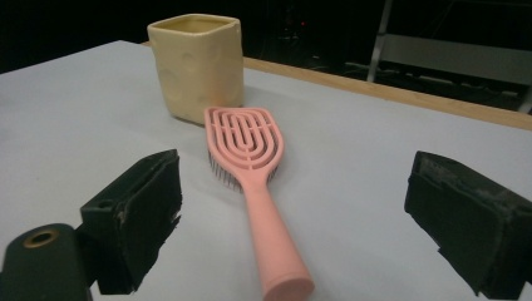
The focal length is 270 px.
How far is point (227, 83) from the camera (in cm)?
31.8
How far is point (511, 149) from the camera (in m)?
0.292
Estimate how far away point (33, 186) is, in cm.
25.5
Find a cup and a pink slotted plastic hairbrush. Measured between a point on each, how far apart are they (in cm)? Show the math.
Cup: at (195, 39), depth ≈ 26.5 cm
Pink slotted plastic hairbrush: at (245, 138), depth ≈ 26.4 cm
Offset in the image plane ≈ 10.9 cm
Depth offset = 26.5 - 26.4 = 0.1 cm
Total distance = sqrt(offset in the image plane^2 + depth offset^2) = sqrt(10.9^2 + 0.1^2) = 10.9 cm
